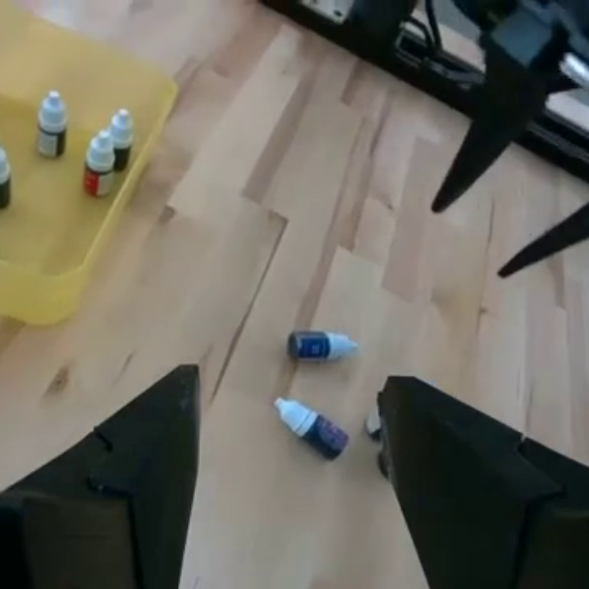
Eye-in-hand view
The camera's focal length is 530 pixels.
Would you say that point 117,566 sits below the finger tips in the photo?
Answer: yes
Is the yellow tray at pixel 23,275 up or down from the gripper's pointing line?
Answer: down
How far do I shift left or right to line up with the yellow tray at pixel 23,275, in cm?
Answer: 12.0 centimetres to the left
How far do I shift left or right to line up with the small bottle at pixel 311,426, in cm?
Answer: 2.7 centimetres to the right
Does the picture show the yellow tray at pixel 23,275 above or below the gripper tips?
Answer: above
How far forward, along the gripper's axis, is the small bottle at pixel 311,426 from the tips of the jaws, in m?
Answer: ~0.176 metres
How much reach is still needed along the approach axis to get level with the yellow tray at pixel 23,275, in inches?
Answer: ~5.9 inches
